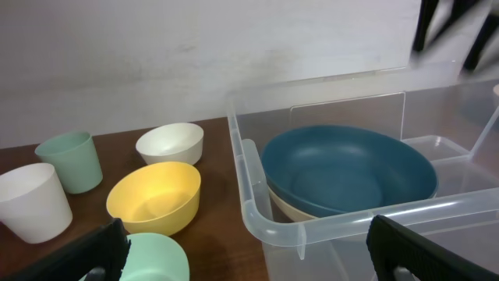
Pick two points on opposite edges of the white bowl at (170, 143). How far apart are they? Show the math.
True size ≈ 12.1 cm
Opposite edges: (136, 143), (202, 143)
Size in the image = 202 - 136 = 66 px
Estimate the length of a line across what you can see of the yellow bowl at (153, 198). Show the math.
True size ≈ 11.3 cm
Opposite edges: (109, 194), (198, 200)
Size in the image = sqrt((198 - 109)^2 + (200 - 194)^2) = 89 px
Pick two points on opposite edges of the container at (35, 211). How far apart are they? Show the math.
True size ≈ 10.4 cm
Opposite edges: (18, 168), (44, 240)
Size in the image = sqrt((44 - 18)^2 + (240 - 168)^2) = 77 px
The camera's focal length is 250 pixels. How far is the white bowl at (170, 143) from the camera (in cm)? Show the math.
Distance from the camera = focal length * true size / size in the image = 250 * 12.1 / 66 = 45.8 cm
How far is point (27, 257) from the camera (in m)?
0.308
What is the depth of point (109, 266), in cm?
8.4
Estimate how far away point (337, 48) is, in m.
0.601
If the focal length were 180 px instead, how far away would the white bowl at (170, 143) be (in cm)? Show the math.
Distance from the camera = focal length * true size / size in the image = 180 * 12.1 / 66 = 33.0 cm
